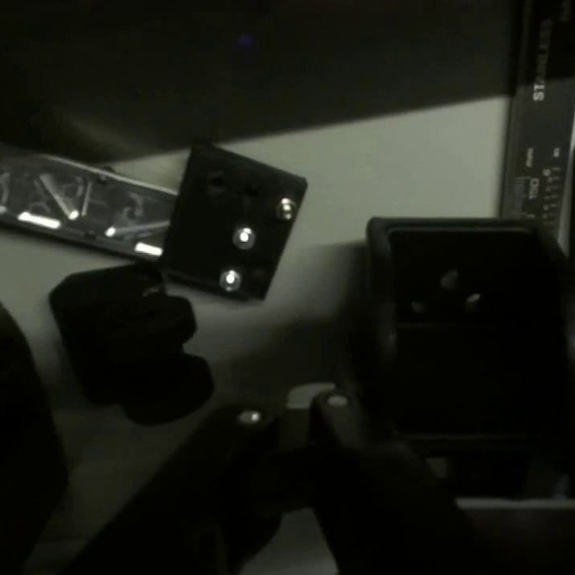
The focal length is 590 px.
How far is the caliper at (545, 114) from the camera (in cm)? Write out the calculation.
Actual span ≈ 1.7 cm
Endpoints: (509, 111), (573, 118)
Span in pixels = √((573 - 509)² + (118 - 111)²) = 64 px
Depth = focal length × actual span / span in pixels = 590 × 1.7 / 64 = 15.7 cm
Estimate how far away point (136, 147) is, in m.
0.16
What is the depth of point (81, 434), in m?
0.20
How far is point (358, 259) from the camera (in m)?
0.17
